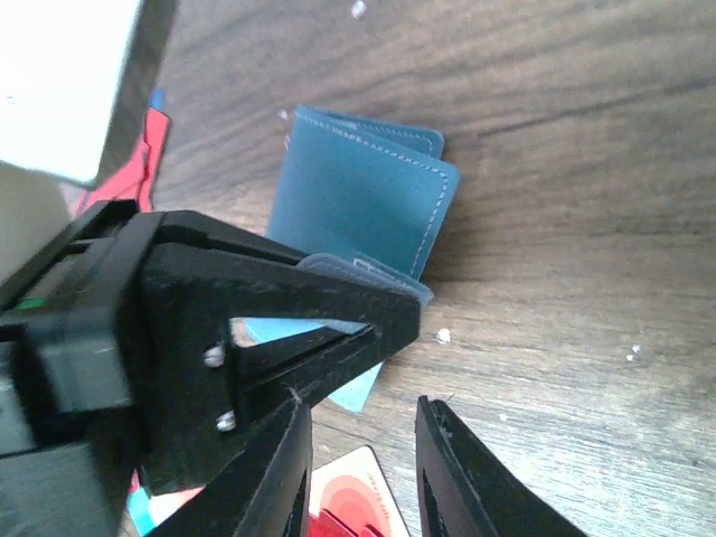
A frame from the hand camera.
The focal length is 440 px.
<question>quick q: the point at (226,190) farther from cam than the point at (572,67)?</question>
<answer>yes</answer>
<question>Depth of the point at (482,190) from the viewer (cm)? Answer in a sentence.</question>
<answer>From the lens, the point at (482,190) is about 15.9 centimetres away.</answer>
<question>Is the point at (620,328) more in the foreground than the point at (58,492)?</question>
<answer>no</answer>
